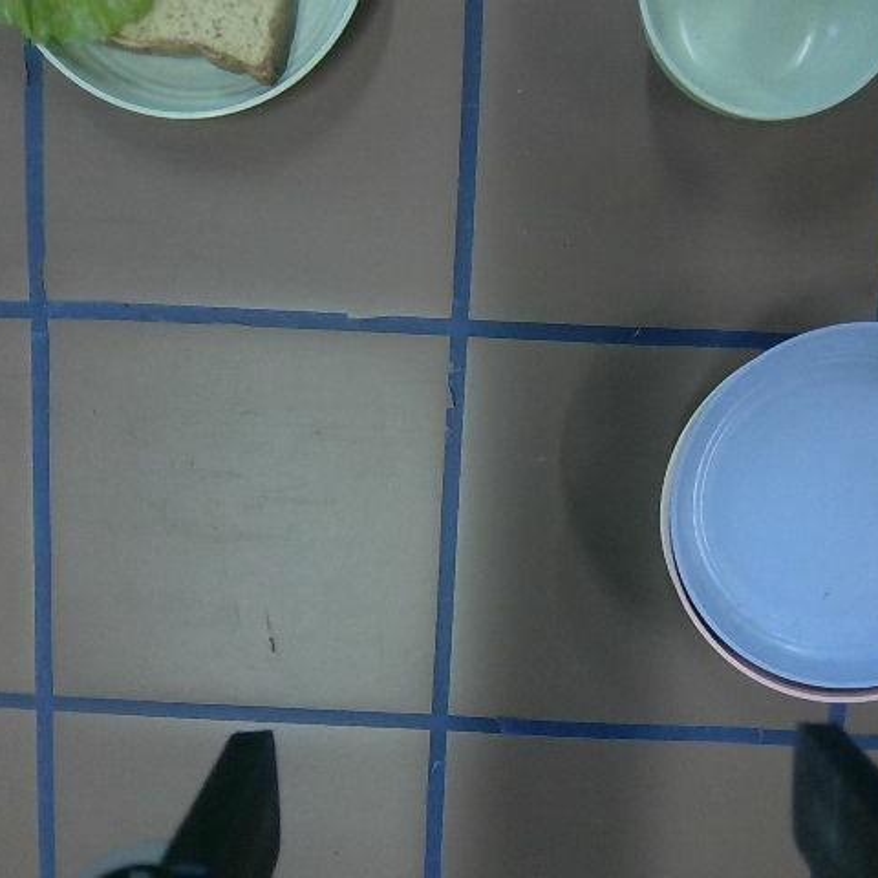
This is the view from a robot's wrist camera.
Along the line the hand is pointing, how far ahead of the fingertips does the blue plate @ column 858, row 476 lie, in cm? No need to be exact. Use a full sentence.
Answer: The gripper's remaining advance to be level with the blue plate @ column 858, row 476 is 33 cm.
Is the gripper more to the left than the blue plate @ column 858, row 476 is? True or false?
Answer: True
